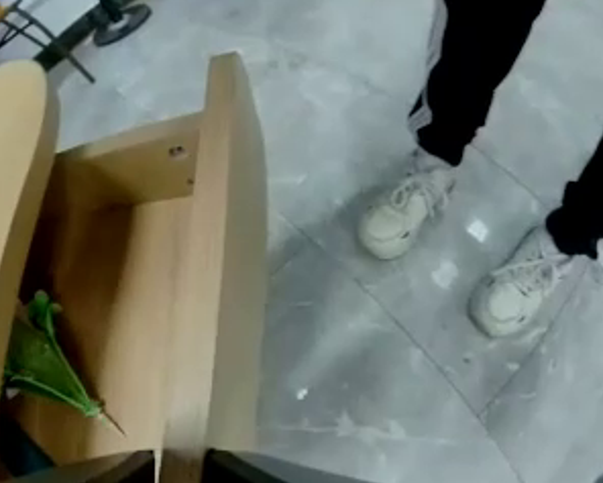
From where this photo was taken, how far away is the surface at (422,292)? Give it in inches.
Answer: 21.5 inches
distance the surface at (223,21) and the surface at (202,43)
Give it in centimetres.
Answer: 14.0 centimetres
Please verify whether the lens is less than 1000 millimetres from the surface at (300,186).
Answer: yep
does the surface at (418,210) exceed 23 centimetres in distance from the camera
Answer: yep
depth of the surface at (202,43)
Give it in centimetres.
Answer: 94.3 centimetres
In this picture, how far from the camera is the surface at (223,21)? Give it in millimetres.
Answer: 996 millimetres
